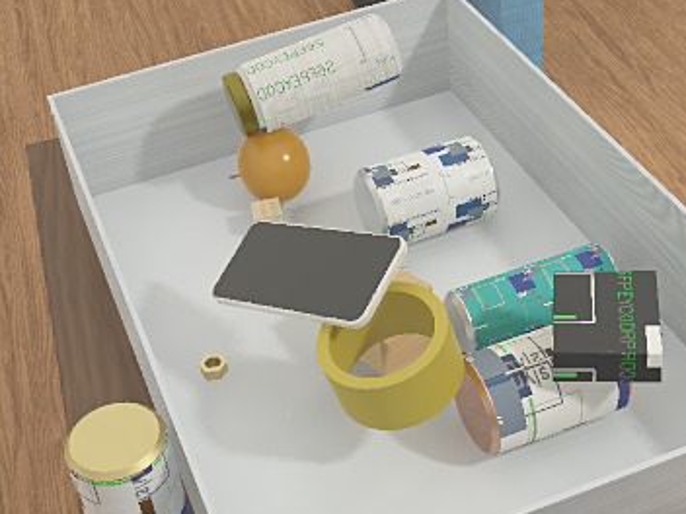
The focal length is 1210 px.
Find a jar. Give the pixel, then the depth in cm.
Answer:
(312, 74), 105.4 cm

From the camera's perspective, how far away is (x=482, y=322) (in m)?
0.923

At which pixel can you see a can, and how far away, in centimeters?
(125,472), 74.0 centimeters

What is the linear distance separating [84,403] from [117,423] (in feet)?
0.650

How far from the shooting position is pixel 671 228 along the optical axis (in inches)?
35.76

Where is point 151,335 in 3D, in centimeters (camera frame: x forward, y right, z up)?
(100.8, -16.0, -6.6)

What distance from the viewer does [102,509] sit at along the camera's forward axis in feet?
2.488

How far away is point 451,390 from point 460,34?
47.0 cm

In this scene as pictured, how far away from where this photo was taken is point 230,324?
1010 millimetres

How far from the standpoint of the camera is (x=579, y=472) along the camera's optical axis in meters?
0.857

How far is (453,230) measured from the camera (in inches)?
42.45

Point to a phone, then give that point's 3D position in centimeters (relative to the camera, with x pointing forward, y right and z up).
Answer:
(310,273), at (88.1, -2.3, -1.2)

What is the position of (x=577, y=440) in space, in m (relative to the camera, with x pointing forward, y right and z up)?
(0.879, 0.170, -0.133)

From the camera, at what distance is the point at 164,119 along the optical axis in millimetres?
1150

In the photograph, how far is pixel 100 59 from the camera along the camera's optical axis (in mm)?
2660
